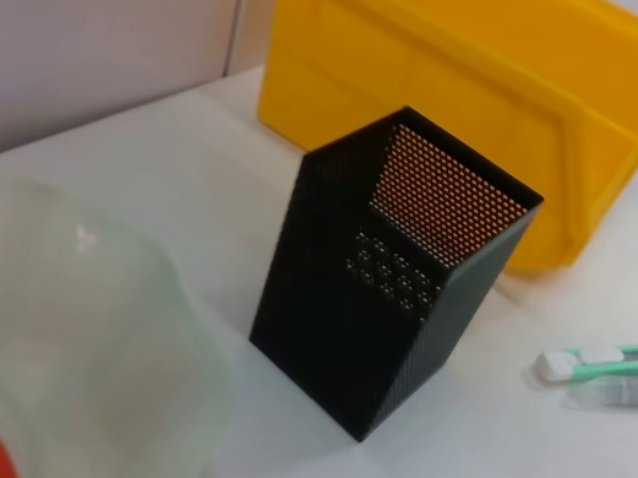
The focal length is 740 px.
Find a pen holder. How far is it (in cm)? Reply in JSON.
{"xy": [348, 286], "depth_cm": 29.0}
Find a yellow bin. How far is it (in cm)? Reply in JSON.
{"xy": [551, 114], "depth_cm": 35.3}
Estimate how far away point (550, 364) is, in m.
0.372
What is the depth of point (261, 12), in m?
0.493
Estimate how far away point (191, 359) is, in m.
0.274
